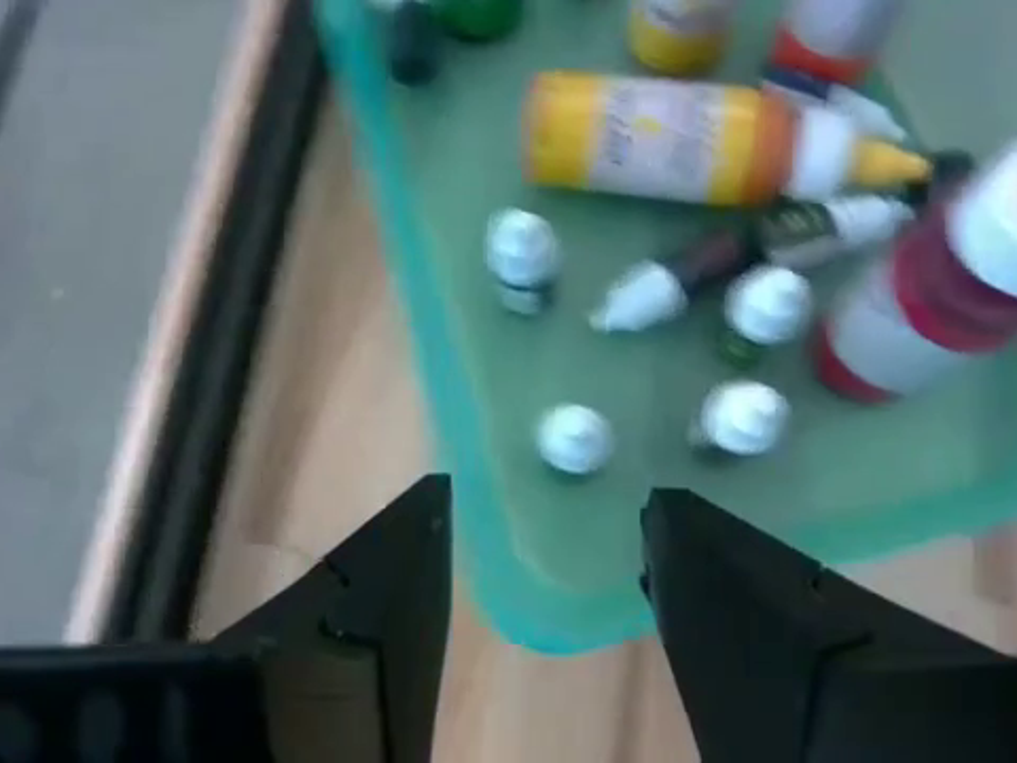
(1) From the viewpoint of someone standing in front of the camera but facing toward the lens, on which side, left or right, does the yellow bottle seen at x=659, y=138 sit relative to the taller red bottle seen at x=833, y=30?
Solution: right
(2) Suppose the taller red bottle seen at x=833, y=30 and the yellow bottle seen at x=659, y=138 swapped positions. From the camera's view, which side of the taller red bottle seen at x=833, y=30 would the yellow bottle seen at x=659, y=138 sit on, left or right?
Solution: right
